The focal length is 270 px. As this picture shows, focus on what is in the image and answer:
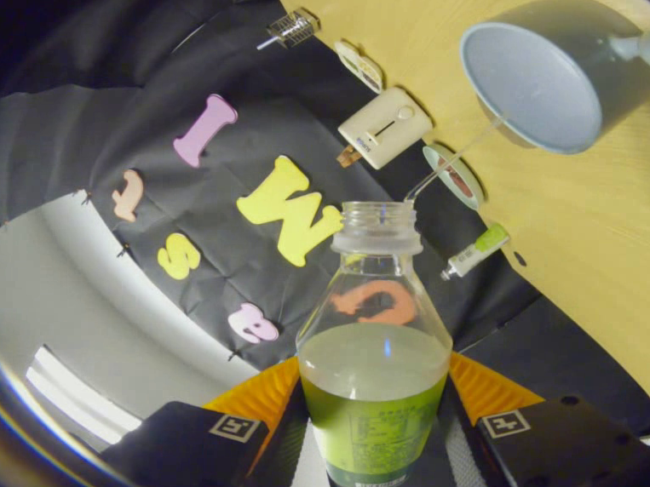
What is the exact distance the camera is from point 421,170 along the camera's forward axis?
2.469ft

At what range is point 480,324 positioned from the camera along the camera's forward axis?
922 mm

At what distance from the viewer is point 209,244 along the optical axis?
1.033 meters

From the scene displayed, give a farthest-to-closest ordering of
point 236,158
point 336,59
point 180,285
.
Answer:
point 180,285 → point 236,158 → point 336,59

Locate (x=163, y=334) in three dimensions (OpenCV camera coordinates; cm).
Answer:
(-96.8, 59.2, 130.8)

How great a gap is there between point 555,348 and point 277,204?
1.143 m

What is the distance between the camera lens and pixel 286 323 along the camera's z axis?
112.4 centimetres

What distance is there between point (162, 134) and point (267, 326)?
102.8 cm

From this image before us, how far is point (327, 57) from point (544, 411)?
93.6 cm

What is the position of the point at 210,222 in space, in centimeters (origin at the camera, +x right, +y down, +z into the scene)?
(-44.3, -8.8, 99.0)

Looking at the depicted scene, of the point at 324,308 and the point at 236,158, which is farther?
the point at 236,158

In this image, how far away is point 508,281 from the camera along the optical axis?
83.1 centimetres

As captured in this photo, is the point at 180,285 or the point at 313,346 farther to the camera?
the point at 180,285

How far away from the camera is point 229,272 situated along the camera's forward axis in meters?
1.066

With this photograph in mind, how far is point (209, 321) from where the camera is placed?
121.8cm

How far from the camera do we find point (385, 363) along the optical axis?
8.7 cm

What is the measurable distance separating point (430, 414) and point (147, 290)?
1.545 meters
